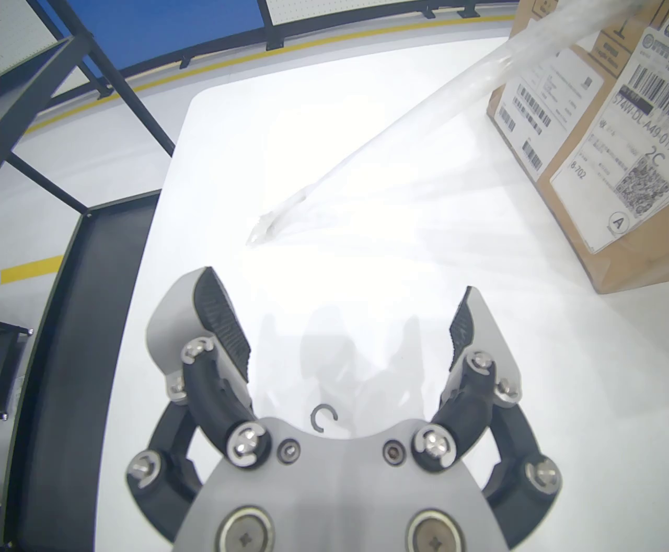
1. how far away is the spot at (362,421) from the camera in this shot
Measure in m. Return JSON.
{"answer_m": 0.171}
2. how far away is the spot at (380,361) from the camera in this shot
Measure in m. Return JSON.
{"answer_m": 0.187}
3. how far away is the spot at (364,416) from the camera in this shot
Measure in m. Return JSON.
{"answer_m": 0.172}
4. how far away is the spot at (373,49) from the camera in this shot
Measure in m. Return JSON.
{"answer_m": 1.620}
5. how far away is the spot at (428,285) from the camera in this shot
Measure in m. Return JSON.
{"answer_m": 0.207}
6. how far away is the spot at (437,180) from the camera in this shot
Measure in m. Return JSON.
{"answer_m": 0.251}
